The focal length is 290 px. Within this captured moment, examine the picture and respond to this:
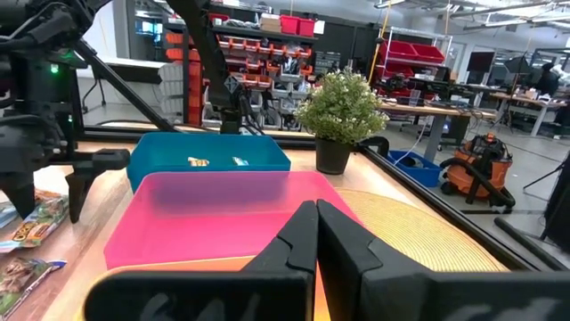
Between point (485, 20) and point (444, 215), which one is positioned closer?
point (444, 215)

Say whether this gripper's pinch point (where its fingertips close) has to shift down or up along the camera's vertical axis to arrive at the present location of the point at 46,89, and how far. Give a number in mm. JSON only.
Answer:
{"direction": "up", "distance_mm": 101}

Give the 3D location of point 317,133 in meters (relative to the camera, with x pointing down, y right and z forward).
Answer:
(-0.057, 0.064, 0.596)

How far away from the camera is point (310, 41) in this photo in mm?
2199

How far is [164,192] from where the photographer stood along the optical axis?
400 mm

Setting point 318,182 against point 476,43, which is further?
point 476,43

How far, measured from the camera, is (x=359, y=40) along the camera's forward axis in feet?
12.535

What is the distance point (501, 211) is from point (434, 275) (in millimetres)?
2969

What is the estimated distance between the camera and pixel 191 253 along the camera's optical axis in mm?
345

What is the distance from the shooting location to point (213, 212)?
0.434 metres

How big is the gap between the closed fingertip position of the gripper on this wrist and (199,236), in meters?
0.309

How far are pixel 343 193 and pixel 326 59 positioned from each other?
3540 mm

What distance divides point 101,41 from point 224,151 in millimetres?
4147

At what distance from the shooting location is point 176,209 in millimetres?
415

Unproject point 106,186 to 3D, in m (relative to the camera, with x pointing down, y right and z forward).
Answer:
(0.043, -0.303, 0.481)

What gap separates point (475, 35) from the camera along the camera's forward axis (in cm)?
446.9

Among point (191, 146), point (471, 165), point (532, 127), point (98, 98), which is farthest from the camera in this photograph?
point (532, 127)

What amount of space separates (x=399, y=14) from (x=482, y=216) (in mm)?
3393

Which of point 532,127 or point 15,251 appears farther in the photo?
point 532,127

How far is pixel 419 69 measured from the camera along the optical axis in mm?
3672

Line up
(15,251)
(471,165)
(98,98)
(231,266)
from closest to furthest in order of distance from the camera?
(231,266) → (15,251) → (471,165) → (98,98)

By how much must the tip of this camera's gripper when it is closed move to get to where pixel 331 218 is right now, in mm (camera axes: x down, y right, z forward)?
(-1, 3, -22)

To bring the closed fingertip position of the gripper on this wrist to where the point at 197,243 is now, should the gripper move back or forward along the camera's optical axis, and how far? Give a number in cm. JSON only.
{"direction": "forward", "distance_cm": 25.6}

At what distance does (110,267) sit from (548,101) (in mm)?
5638

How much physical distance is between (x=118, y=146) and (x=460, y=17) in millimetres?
5405

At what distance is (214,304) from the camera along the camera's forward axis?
1.41 inches

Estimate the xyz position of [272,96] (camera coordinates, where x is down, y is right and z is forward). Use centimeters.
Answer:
(-51.3, -11.5, 230.7)
